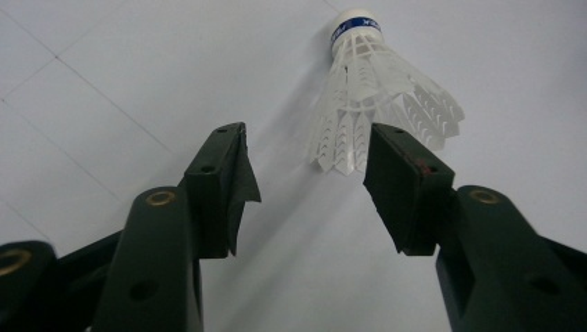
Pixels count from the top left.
Operator: How far is pixel (424, 298) from the loose shuttlecock at (374, 104)?
(A) 0.208 m
(B) 0.099 m
(C) 0.144 m
Robot: B
Operator: Checking: how far is the loose shuttlecock at (374, 104) from my camera right now?
(A) 0.158 m
(B) 0.260 m
Robot: A
Operator: Check whether the distance from the camera to pixel (308, 269) is below 0.33 m.
(A) Yes
(B) No
Robot: A
Operator: From where the camera stands, is pixel (546, 67) or pixel (424, 298) closer?
(A) pixel (424, 298)
(B) pixel (546, 67)
Robot: A
Operator: Estimate the camera's range to pixel (339, 36).
(A) 0.143 m
(B) 0.036 m
(C) 0.072 m
Robot: A
Operator: Estimate the true distance between pixel (546, 67) and pixel (339, 36).
(A) 0.139 m
(B) 0.237 m
Robot: A
Operator: Depth reading at pixel (359, 205)?
(A) 0.992 m
(B) 0.149 m
(C) 0.527 m
(D) 0.280 m
Robot: B
Operator: Tell me how far into the scene pixel (134, 122) sits, measured from the camera.
(A) 0.300 m
(B) 0.142 m
Robot: B
